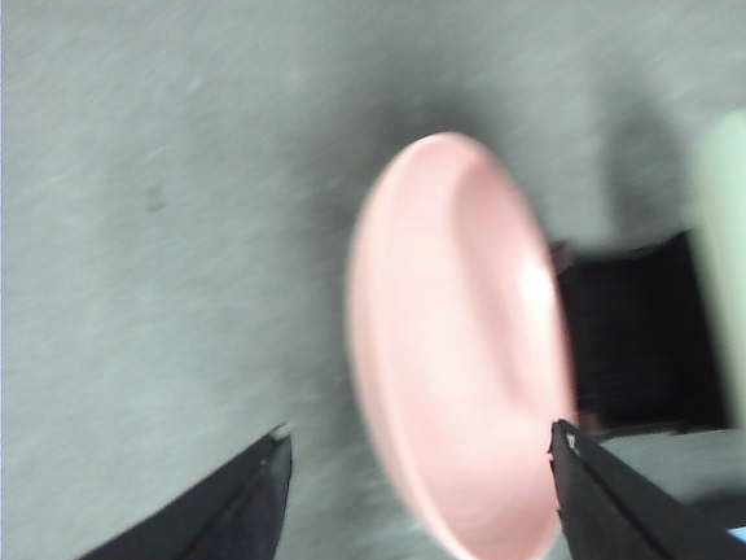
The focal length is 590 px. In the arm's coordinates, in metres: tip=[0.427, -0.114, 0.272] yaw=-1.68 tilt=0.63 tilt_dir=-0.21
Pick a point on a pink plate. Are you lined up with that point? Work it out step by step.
Pink plate: at (452, 344)
Going straight down, the gripper lands at: (412, 450)
Error right in the image ≈ 0.025 m
Error up in the image ≈ 0.055 m
Image right, in the arm's axes = (cos(yaw), sin(yaw)) = (cos(-1.68), sin(-1.68)) = (-0.109, -0.994)
Image up, in the arm's axes = (-sin(yaw), cos(yaw)) = (0.994, -0.109)
Move = error right × image right + error up × image up = 0.025 × (-0.109, -0.994) + 0.055 × (0.994, -0.109) = (0.052, -0.031) m
New position = tip + move = (0.427, -0.114) + (0.052, -0.031) = (0.479, -0.145) m
Length of the move = √(0.052² + (-0.031)²) = 0.061 m
Lined up (within 0.02 m)? 0.061 ≥ 0.02, so no
